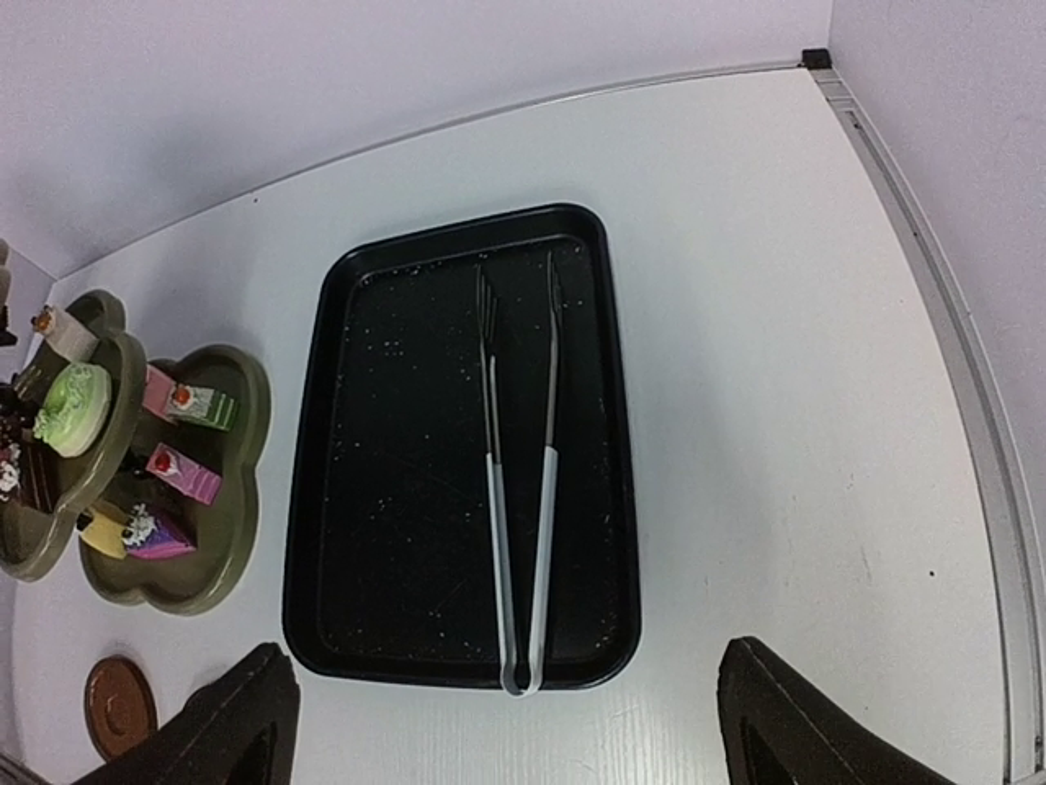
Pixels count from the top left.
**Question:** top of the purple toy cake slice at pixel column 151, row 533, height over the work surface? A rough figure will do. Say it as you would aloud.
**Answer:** four centimetres

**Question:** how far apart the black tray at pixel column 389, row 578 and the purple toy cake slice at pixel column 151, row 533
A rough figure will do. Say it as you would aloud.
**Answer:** twenty-two centimetres

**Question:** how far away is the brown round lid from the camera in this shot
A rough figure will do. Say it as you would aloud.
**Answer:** thirty-eight centimetres

